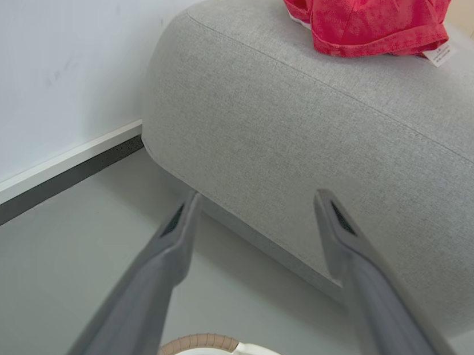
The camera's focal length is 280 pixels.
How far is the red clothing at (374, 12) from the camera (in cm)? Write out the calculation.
Actual size ≈ 17.0 cm
Edges: (288, 12), (446, 12)
Size in the image = 446 - 288 = 158 px
Depth = focal length · actual size / size in the image = 280 · 17.0 / 158 = 30.1 cm
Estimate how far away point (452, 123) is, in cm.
27.4
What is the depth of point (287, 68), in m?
0.30
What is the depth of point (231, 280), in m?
0.45
